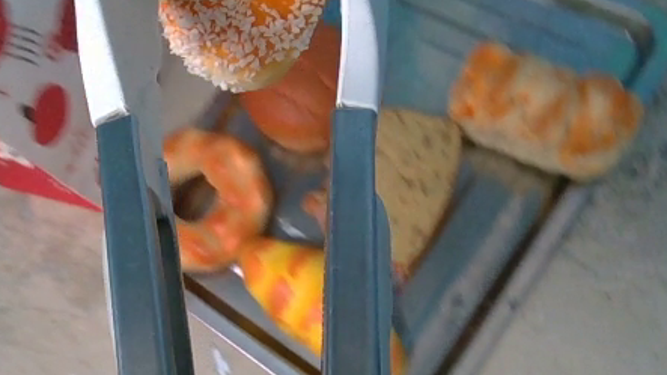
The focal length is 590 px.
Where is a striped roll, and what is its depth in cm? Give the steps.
Position in the image: (545, 107)
Endpoints: (452, 87), (631, 140)
Span in pixels = sqrt((631 - 452)**2 + (140 - 87)**2) = 187 px
Real span ~ 10.8 cm
Distance = focal length * real span / span in pixels = 590 * 10.8 / 187 = 34.1 cm
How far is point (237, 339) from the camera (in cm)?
40.3
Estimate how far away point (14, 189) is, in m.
0.481
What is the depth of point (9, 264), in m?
0.465
